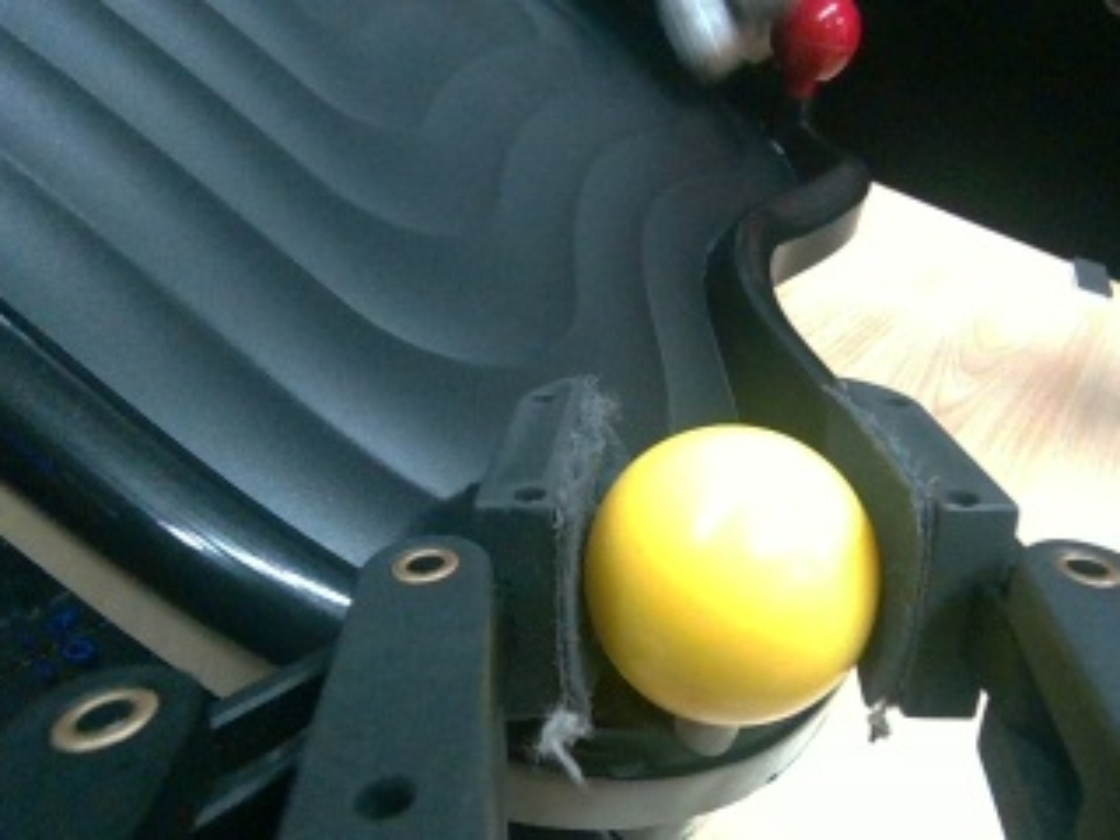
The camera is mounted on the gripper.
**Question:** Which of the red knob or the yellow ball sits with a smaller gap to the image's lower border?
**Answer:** the yellow ball

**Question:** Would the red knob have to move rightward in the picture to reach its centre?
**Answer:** no

